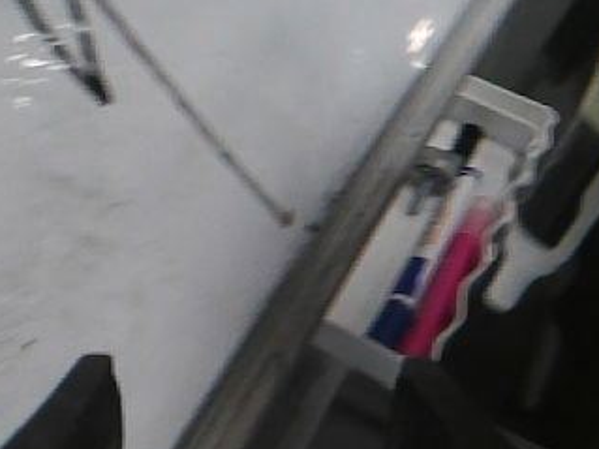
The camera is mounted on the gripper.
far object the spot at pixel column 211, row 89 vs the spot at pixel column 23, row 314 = the spot at pixel column 211, row 89
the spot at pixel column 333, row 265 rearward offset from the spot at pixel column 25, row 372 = 8 centimeters
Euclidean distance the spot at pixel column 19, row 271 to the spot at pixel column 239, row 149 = 9 centimeters
